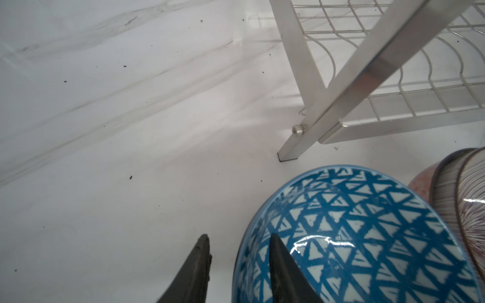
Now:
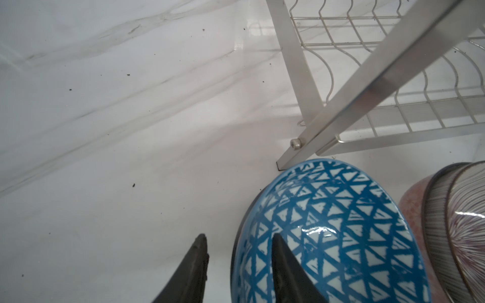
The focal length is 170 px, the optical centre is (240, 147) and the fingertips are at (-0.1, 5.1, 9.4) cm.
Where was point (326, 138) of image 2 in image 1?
[329, 123]
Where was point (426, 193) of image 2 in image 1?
[434, 179]
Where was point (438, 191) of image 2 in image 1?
[447, 176]
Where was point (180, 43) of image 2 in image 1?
[178, 34]
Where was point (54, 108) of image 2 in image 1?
[48, 100]
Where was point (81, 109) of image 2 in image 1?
[76, 102]
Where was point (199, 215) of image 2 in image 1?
[200, 209]
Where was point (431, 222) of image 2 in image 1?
[441, 208]
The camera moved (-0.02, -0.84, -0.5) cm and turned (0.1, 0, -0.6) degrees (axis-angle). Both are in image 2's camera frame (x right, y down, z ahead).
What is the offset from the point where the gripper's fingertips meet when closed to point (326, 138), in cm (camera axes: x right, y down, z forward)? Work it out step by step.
In image 1: (329, 123)
Lens distortion: small
Without the rotation = (329, 123) rotated by (-0.1, 0, 0.6) degrees = (329, 124)
Disparity in y = 124 - 138 = -14 px
Pixels from centre = 124 - 147 = -23 px
Depth = (focal length * move down - pixels from centre * move ahead) / disparity = (170 * (-0.84) - (-23) * (-0.5)) / (-14) = (-142.8 - 11.5) / (-14) = -154.3 / (-14) = 11.0 cm
Right of the camera = (x - centre x) * depth / focal length = (326 - 240) * 11.0 / 170 = 5.6 cm
Down from the camera = (y - centre y) * depth / focal length = (138 - 147) * 11.0 / 170 = -0.6 cm
From the fingertips = (right, down, depth) - fingertips = (5.6, -0.6, 11.0) - (-0.1, 5.1, 9.4) = (5.7, -5.7, 1.6) cm
Would closing now pinch that exact spot? no
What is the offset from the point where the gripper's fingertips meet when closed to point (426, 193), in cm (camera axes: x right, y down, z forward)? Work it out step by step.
In image 1: (434, 179)
Lens distortion: small, but non-square pixels can throw off triangulation
Depth by eye: about 12.4 cm
Right of the camera: about 13.6 cm
Down from the camera: about 3.1 cm
From the fingertips = (right, down, depth) - fingertips = (13.6, 3.1, 12.4) - (-0.1, 5.1, 9.4) = (13.7, -2.0, 3.0) cm
Would closing now pinch that exact spot? no
